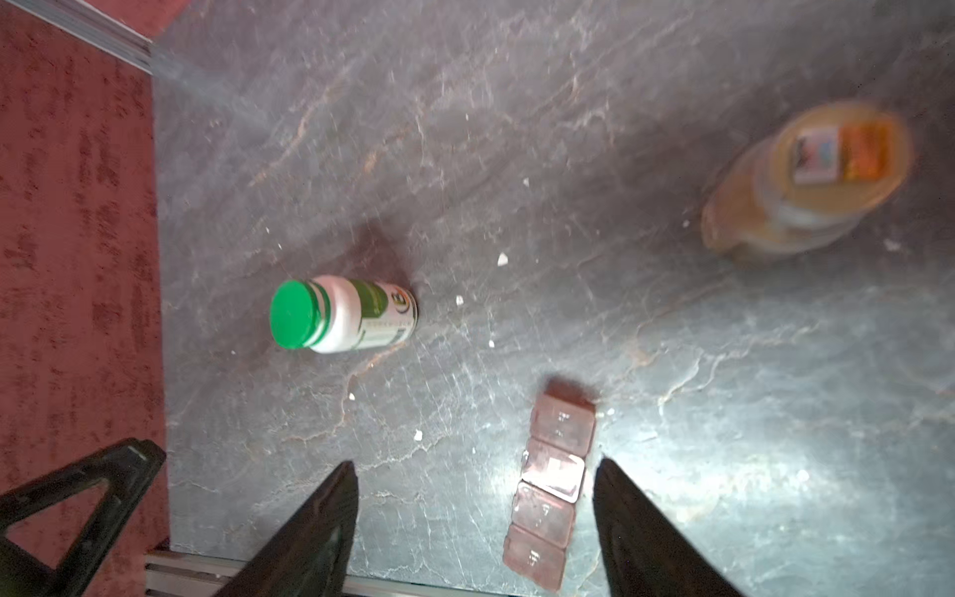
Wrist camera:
Does the white bottle need moving right or left to be centred horizontally in the frame?

right

Is the green cap @ [296, 320] positioned on the left of my jaws? (Y/N)

Y

